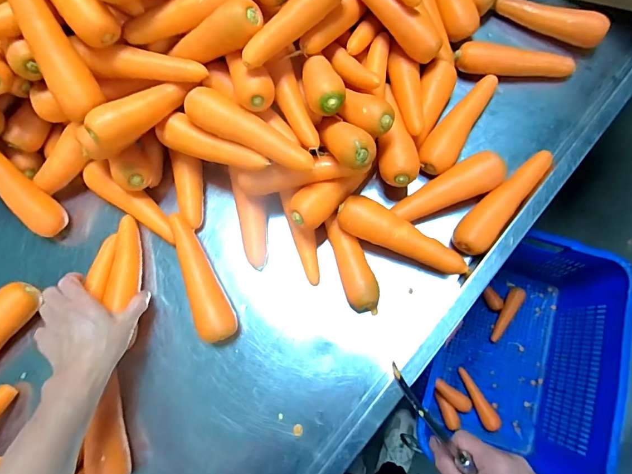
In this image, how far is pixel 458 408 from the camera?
3.700ft

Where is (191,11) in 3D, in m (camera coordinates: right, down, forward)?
(-0.145, -0.264, 0.450)

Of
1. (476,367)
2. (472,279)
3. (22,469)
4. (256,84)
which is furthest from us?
(476,367)

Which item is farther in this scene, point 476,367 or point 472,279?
point 476,367

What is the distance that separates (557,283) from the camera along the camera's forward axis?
1189 millimetres

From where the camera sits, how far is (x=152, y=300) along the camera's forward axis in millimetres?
525

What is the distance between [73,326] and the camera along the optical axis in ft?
1.431

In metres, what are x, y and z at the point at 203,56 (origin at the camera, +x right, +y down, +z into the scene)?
(-0.136, -0.218, 0.466)

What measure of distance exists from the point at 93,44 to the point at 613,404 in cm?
120.6

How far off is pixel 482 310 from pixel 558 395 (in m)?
0.295

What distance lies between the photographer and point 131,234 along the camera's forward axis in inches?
21.06

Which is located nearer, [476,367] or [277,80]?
[277,80]

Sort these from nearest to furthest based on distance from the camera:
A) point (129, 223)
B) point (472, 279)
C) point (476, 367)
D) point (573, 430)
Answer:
1. point (472, 279)
2. point (129, 223)
3. point (573, 430)
4. point (476, 367)

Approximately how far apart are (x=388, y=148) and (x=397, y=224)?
0.319 ft

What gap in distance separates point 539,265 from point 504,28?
2.547ft

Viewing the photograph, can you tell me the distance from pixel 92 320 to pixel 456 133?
508 mm

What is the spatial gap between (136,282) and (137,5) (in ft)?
1.096

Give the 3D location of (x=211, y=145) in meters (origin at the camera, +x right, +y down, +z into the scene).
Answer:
(-0.126, -0.112, 0.470)

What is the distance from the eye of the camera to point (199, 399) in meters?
0.491

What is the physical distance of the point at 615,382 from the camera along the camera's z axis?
905 mm

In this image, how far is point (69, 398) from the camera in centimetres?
38.2

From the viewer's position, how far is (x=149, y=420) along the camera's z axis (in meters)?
0.495

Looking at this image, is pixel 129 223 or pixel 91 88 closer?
pixel 91 88
